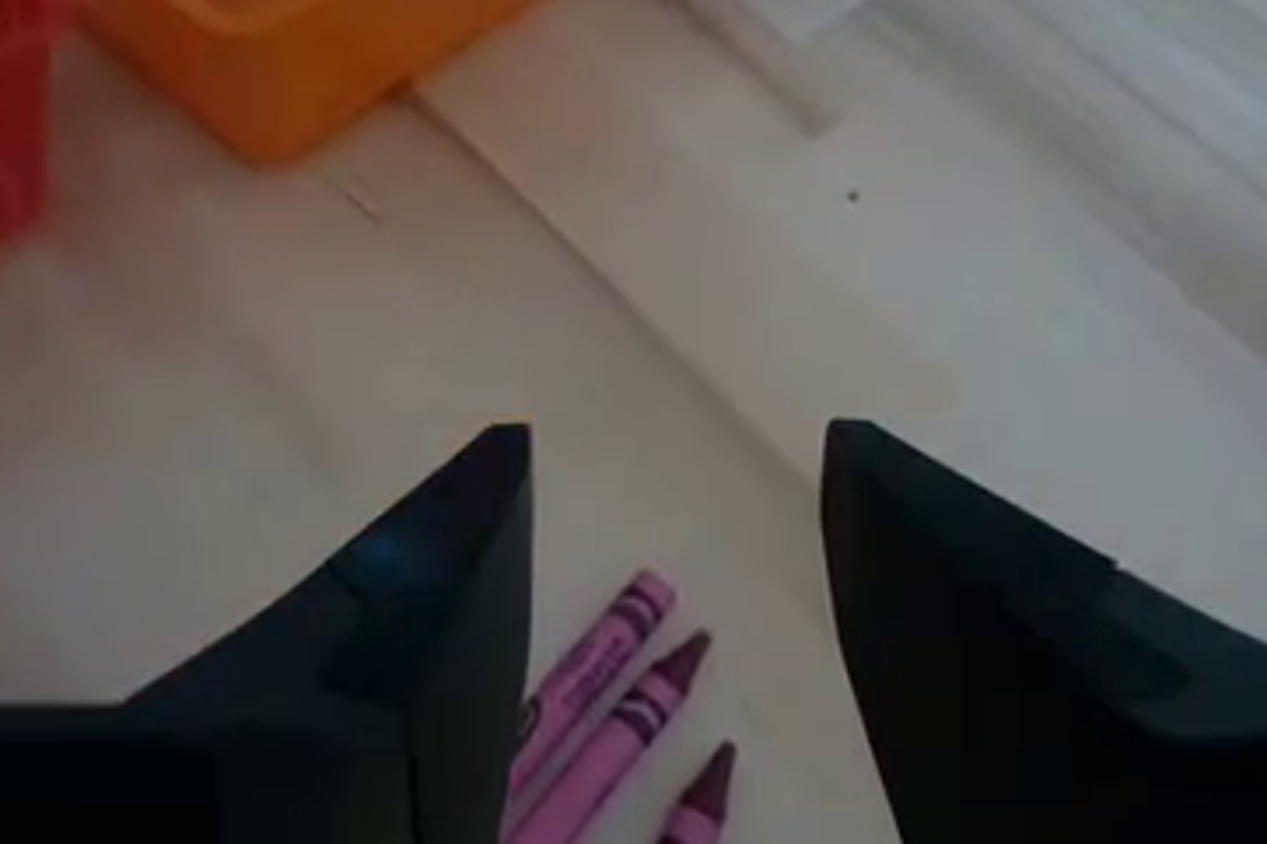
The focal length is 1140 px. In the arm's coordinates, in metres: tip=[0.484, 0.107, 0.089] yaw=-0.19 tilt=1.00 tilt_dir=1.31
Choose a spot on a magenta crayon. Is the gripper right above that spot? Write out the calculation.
Magenta crayon: at (554, 821)
Spot straight below the gripper: (571, 721)
Offset right in the image ~ -0.002 m
Offset up in the image ~ -0.016 m
Image right, in the arm's axes = (cos(yaw), sin(yaw)) = (cos(-0.19), sin(-0.19)) = (0.982, -0.189)
Image up, in the arm's axes = (-sin(yaw), cos(yaw)) = (0.189, 0.982)
Move = offset right * image right + offset up * image up = -0.002 * (0.982, -0.189) + (-0.016) * (0.189, 0.982) = (-0.005, -0.015) m
New position = tip + move = (0.484, 0.107) + (-0.005, -0.015) = (0.479, 0.092) m
Length of the move = sqrt((-0.005)**2 + (-0.015)**2) = 0.016 m
Lined up (within 0.02 m)? 0.016 < 0.02, so yes
